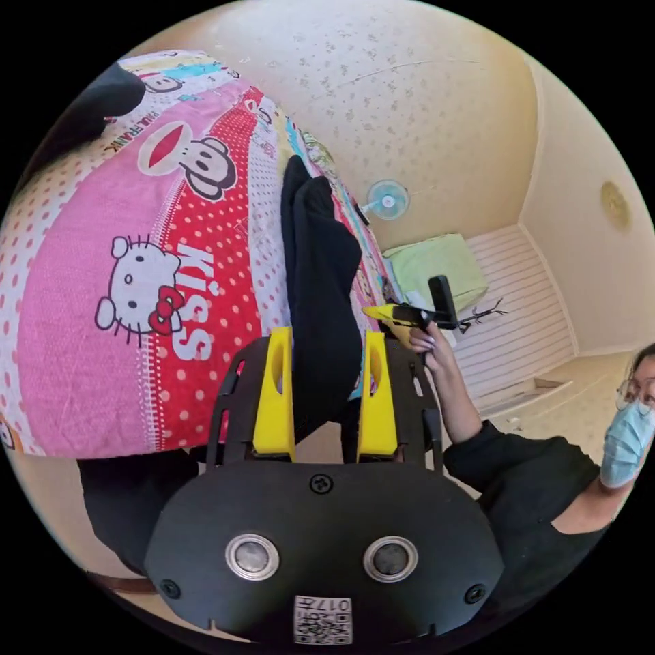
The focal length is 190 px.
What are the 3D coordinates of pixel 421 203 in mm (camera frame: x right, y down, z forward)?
(1069, -1540, 1795)

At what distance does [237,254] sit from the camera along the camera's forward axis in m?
0.25

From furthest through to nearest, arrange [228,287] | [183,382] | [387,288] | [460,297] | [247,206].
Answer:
[460,297] > [387,288] > [247,206] > [228,287] > [183,382]

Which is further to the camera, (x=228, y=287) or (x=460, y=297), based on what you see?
(x=460, y=297)

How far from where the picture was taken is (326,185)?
0.66 meters

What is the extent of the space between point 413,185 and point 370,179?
49.3 centimetres

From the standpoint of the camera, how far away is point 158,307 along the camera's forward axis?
0.445 feet

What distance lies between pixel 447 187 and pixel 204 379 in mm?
2635

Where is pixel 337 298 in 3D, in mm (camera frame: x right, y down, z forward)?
(16, -80, 412)

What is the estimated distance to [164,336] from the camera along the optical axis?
13.7 cm

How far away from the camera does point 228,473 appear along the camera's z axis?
0.05m

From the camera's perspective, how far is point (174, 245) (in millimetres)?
160

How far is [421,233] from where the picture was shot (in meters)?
2.27

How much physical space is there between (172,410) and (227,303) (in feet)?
0.43

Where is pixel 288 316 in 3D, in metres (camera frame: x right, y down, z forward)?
(-0.067, -0.031, 0.308)

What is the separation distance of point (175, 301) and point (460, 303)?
2854 millimetres

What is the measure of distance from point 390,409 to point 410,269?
108.34 inches

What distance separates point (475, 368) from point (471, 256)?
155.4 centimetres

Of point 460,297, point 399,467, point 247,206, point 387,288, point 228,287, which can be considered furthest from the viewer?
point 460,297

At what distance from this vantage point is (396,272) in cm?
250.3

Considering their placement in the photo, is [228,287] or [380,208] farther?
[380,208]

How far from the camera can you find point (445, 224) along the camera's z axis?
82.42 inches
